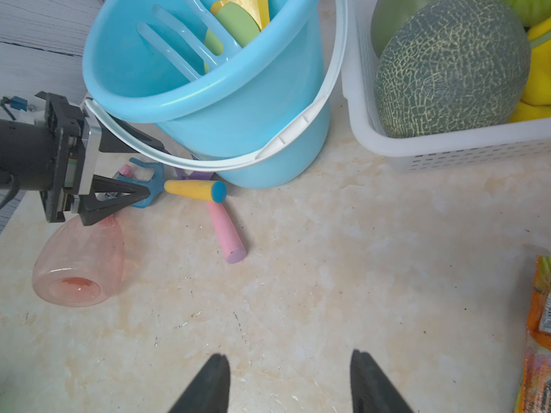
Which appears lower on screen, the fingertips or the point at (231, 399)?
the point at (231, 399)
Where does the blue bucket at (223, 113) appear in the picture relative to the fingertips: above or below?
above
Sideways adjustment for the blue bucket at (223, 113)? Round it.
left 5cm
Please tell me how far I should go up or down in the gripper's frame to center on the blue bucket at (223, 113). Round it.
up 6cm
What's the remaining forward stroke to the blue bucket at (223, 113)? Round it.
13cm
